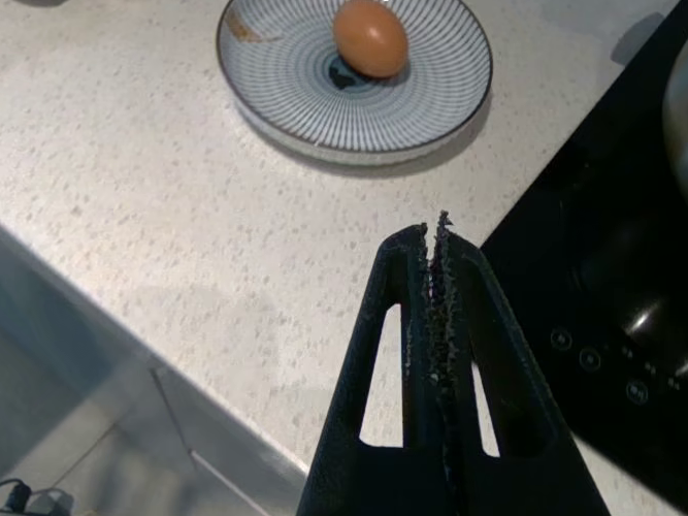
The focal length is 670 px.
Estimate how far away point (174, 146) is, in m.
0.419
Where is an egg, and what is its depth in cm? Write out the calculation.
Location: (367, 31)
Opposite edges: (334, 38), (406, 38)
Apparent size = 406 - 334 = 72 px
Actual size ≈ 4.7 cm
Depth = focal length * actual size / apparent size = 670 * 4.7 / 72 = 43.7 cm
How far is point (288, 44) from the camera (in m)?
0.462
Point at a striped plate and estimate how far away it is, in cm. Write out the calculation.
Location: (354, 119)
Opposite edges: (217, 33), (488, 87)
Apparent size = sqrt((488 - 217)^2 + (87 - 33)^2) = 276 px
Actual size ≈ 18.2 cm
Depth = focal length * actual size / apparent size = 670 * 18.2 / 276 = 44.2 cm
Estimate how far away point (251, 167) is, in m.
0.418
